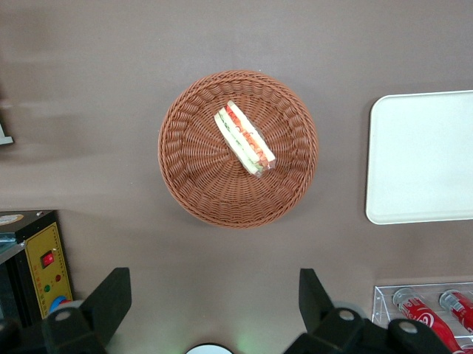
In gripper-forward terms, how far away is the basket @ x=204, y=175 from the tips (centimeters)? Just the number.
Answer:
42.4
is the basket left of the jaws
Answer yes or no.
Answer:
Yes
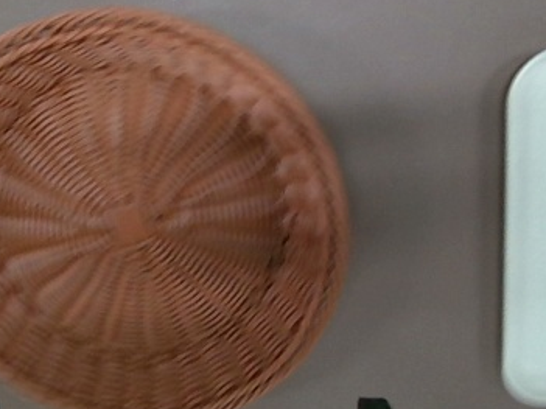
In gripper-forward terms, how far away is the basket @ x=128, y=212 from the tips (centimeters)? Just the number.
Answer:
27.7
is the basket left of the jaws
Answer yes or no.
Answer:
Yes
